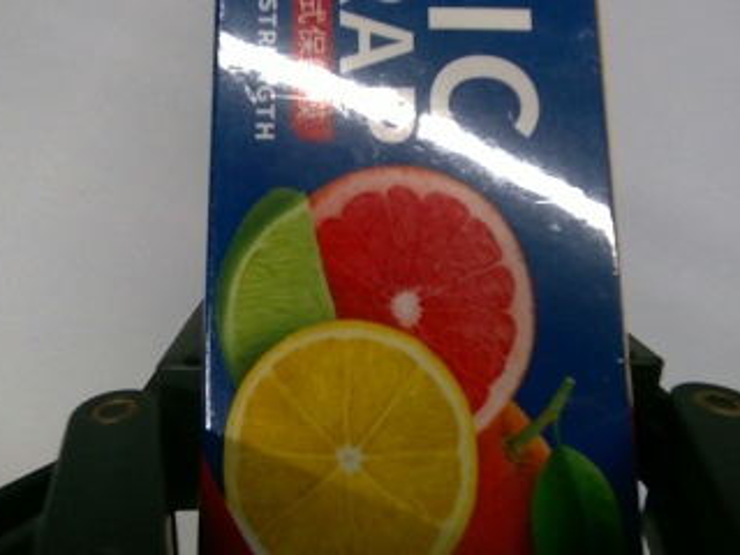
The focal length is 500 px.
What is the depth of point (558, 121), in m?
0.062
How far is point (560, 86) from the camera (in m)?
0.063
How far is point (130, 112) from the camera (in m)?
0.173
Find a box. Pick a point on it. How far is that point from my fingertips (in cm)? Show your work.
Where the fingertips would meet: pixel (383, 306), depth ≈ 11.2 cm
Box: pixel (417, 398), depth ≈ 5.7 cm
Ahead = object depth - fingertip depth = 5.7 - 11.2 = -5.5 cm
Right of the fingertips ≈ 0.0 cm
Down from the fingertips ≈ 0.7 cm
Distance = sqrt(ahead^2 + right^2 + down^2) = sqrt((-5.5)^2 + 0.0^2 + 0.7^2) = 5.5 cm
